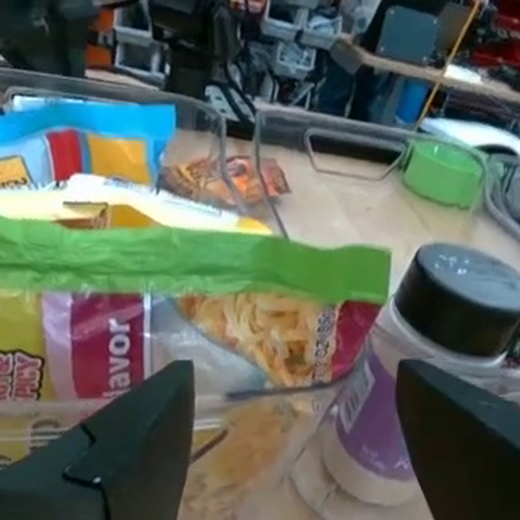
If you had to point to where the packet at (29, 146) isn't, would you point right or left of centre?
right
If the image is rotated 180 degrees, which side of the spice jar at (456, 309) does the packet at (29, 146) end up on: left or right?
right
